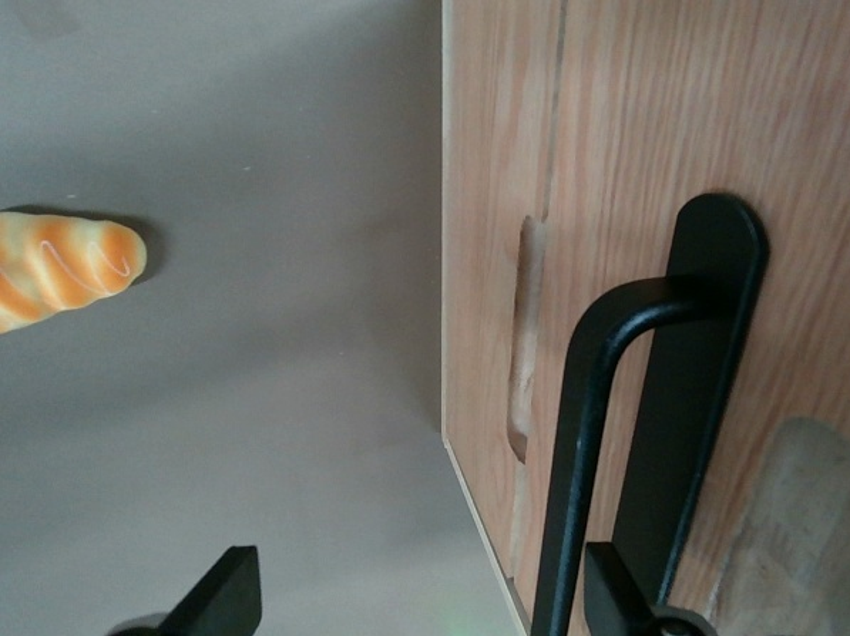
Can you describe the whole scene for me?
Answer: A light wood-grain panel with a black handle and a narrow slot takes up the right side of the view. To the left is a plain grey surface with an orange and cream bread-like item partly cut off by the edge of the picture. Two dark gripper fingers reach in from the bottom.
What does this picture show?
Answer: It shows a black handle on a light wooden panel beside a plain grey surface, with a bread-like object at the left edge.
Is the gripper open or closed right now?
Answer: The gripper is open.
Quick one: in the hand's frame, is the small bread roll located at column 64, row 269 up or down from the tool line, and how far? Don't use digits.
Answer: up three inches
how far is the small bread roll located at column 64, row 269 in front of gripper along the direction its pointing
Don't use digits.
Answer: six inches
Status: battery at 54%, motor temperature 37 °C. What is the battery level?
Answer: The battery is at 54%.
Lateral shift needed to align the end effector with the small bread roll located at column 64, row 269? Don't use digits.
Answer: left eight inches
